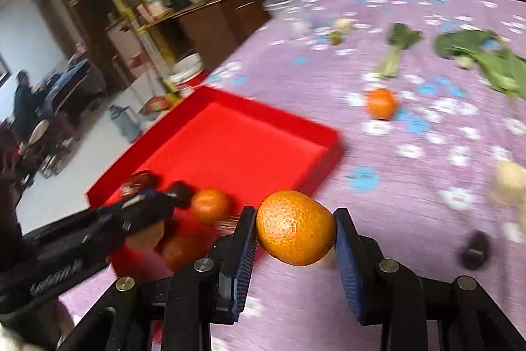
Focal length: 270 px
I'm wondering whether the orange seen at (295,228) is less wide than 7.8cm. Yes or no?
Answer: yes
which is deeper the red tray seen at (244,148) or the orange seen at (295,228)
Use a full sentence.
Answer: Between the red tray seen at (244,148) and the orange seen at (295,228), the more distant from the lens is the red tray.
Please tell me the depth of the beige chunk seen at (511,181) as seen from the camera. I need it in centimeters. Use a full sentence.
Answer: The camera is separated from the beige chunk seen at (511,181) by 14.4cm.
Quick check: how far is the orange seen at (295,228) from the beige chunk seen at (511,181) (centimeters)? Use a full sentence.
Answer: The Euclidean distance from the orange seen at (295,228) to the beige chunk seen at (511,181) measures 16.4cm.
